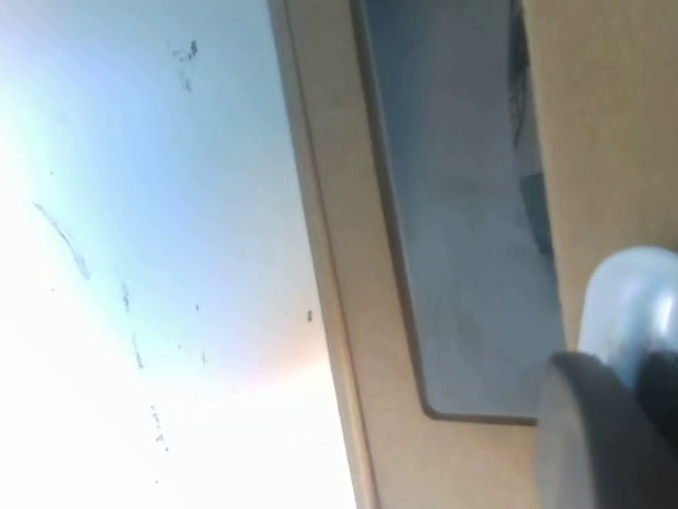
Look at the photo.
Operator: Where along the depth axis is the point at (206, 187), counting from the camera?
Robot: 25.6 centimeters.
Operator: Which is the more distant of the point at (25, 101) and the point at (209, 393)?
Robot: The point at (209, 393).
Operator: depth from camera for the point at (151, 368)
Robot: 23.2 centimeters.
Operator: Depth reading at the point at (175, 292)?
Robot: 24.1 centimeters.
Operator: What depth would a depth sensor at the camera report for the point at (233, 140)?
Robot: 27.0 centimeters.
